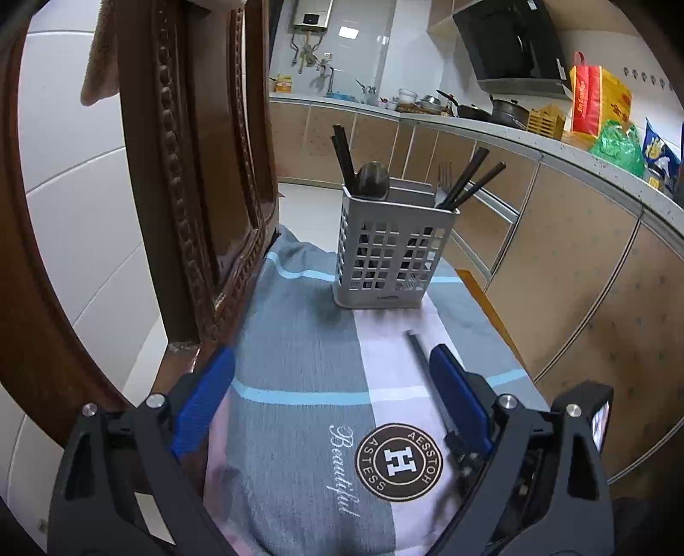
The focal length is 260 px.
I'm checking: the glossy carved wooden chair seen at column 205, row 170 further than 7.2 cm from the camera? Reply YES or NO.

YES.

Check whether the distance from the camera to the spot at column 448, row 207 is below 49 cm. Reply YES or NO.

YES.

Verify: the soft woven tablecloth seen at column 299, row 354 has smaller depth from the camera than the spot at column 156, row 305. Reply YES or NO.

YES.

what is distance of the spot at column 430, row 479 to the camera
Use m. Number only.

0.171

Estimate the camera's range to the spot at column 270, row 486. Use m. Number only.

0.158

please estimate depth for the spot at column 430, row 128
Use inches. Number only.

52.9

